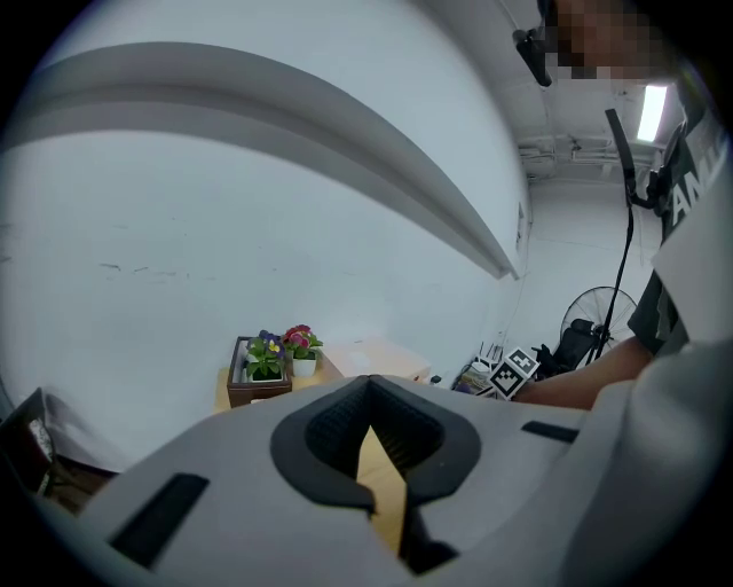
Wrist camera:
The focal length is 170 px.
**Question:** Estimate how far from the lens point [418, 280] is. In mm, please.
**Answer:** 808 millimetres

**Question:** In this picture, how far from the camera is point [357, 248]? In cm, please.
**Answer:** 57.5 centimetres

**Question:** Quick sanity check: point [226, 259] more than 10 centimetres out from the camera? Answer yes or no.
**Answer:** Yes

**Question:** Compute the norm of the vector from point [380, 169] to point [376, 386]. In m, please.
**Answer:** 0.686 metres

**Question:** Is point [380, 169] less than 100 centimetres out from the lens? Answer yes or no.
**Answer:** Yes

